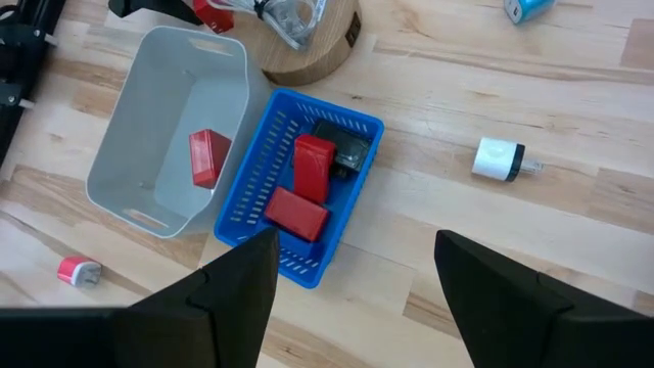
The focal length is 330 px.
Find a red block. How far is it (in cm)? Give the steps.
Position in the image: (300, 216)
Edges: (269, 201), (322, 227)
Size in the image = sqrt((322 - 269)**2 + (227 - 201)**2) = 59 px
True size ~ 6.1 cm
Distance = focal length * true size / size in the image = 330 * 6.1 / 59 = 34.1 cm
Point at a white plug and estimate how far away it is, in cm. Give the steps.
Position in the image: (501, 162)
Edges: (476, 155), (543, 168)
Size in the image = sqrt((543 - 476)**2 + (168 - 155)**2) = 68 px
True size ~ 5.4 cm
Distance = focal length * true size / size in the image = 330 * 5.4 / 68 = 26.2 cm
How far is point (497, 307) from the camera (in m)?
0.07
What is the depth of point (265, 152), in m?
0.33
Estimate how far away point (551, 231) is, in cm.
27.5
